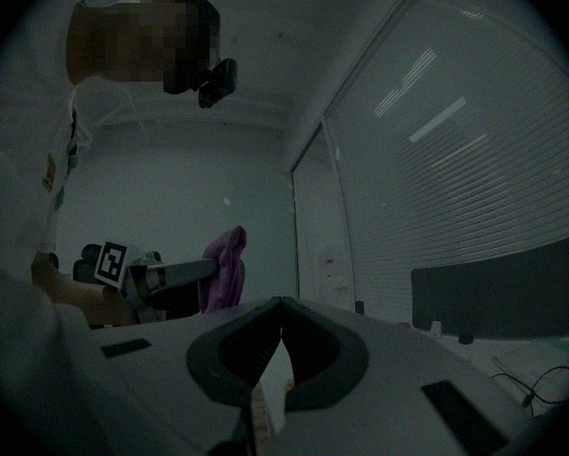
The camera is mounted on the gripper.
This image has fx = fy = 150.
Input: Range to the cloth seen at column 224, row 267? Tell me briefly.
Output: 0.20 m, roughly.
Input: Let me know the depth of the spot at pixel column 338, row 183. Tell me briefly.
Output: Around 1.01 m.
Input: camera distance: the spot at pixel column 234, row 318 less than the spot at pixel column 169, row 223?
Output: Yes
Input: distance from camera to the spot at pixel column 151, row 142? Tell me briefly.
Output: Somewhere near 1.69 m.
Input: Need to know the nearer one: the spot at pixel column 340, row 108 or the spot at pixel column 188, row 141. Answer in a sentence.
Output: The spot at pixel column 340, row 108 is closer.
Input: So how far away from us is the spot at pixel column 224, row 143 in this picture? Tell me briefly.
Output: Roughly 2.02 m.
